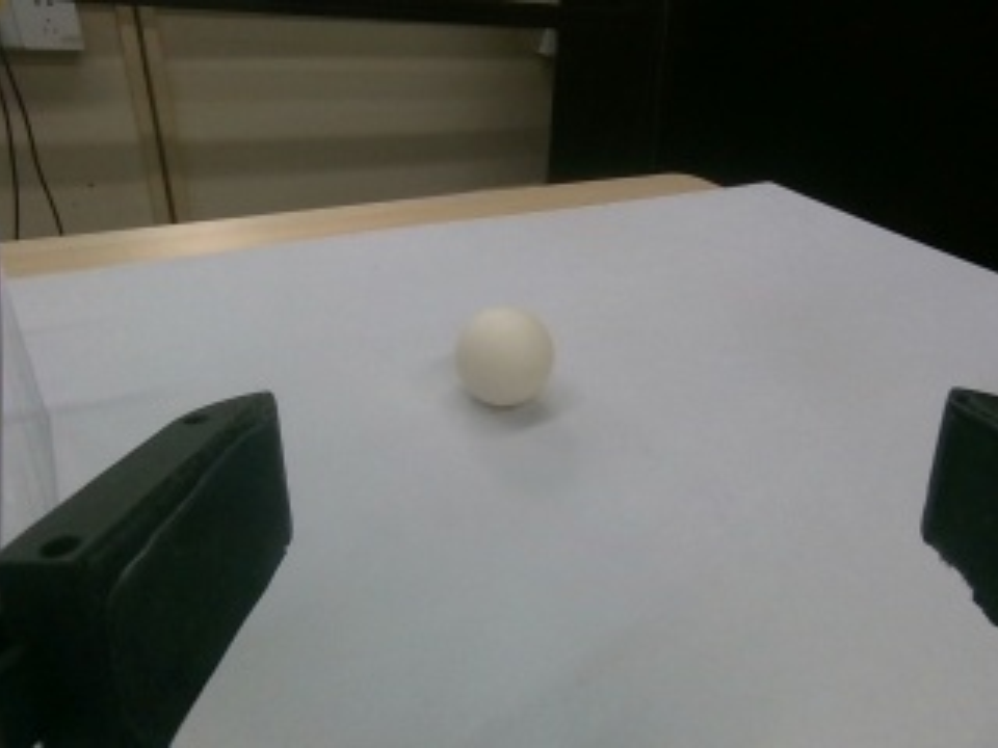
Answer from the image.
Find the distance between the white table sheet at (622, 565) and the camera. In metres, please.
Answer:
0.217 m
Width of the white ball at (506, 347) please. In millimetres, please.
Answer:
38 mm
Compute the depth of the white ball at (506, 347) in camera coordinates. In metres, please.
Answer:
0.259 m
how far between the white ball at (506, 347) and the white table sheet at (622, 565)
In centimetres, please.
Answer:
9.2 cm
